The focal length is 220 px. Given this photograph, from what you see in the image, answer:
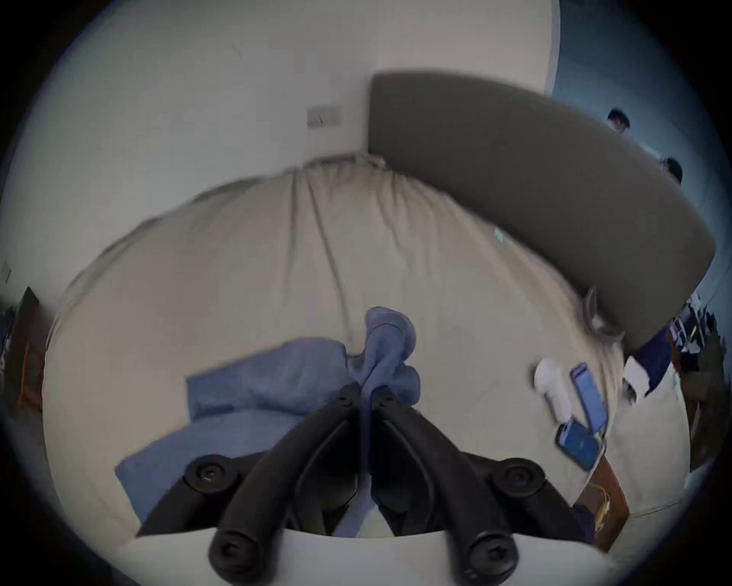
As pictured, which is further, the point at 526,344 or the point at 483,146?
the point at 483,146

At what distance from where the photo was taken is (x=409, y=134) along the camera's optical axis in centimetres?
75.7

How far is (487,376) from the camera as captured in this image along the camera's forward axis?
318 mm

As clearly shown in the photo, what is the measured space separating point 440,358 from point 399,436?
297mm

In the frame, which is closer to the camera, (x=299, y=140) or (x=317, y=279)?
(x=317, y=279)

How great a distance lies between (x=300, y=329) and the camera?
35.9cm

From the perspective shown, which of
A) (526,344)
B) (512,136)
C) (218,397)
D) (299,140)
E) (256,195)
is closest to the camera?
(218,397)

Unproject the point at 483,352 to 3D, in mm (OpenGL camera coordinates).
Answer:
(213, -106, -347)

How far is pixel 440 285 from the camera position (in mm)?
443

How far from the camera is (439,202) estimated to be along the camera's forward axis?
703 mm

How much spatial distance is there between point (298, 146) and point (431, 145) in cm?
60.8

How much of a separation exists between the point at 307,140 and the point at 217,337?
37.89 inches

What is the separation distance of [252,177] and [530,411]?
4.047 ft

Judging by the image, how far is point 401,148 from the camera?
834mm

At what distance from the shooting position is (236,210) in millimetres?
629

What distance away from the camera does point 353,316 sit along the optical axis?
15.03 inches

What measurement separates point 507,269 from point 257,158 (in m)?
1.060

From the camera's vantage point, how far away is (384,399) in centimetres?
9.0

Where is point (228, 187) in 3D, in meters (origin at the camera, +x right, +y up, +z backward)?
(-0.624, 0.483, -0.774)

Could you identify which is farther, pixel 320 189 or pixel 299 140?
pixel 299 140

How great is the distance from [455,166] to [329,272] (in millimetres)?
623

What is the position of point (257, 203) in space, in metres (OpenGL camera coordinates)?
(-0.379, 0.318, -0.656)

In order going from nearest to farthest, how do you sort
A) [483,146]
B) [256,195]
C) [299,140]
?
[483,146], [256,195], [299,140]
